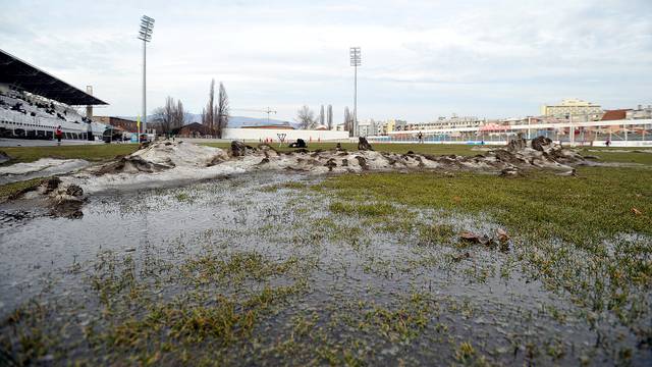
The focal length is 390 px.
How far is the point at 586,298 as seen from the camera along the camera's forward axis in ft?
13.9

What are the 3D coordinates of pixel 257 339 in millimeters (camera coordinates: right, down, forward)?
(-584, 1328, 3332)

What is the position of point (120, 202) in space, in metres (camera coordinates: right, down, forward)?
(-5.35, 0.49, 10.23)

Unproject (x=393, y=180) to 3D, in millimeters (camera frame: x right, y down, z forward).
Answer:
(2650, -100, 15344)

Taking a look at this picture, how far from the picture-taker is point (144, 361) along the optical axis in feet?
9.82

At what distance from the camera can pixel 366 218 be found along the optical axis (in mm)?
8289

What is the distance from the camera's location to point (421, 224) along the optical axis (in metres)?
7.66

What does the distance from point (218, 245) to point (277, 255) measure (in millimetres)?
1116

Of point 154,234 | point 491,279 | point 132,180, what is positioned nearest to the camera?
point 491,279

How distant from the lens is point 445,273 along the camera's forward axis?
4996 millimetres

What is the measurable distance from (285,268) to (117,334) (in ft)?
7.08

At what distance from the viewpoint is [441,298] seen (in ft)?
13.9

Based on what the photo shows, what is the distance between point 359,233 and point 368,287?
2.44 meters

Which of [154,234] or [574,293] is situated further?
[154,234]

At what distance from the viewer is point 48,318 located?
3.59m

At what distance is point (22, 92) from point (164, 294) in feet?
236

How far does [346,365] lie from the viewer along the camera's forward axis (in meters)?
3.02

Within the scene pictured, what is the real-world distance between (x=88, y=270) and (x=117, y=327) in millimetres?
1865

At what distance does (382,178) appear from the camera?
1616 cm

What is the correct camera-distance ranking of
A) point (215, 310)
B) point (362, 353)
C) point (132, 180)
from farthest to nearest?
point (132, 180) → point (215, 310) → point (362, 353)

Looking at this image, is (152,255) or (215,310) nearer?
(215,310)

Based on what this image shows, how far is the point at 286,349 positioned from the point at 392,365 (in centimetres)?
85

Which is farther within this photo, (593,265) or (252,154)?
(252,154)
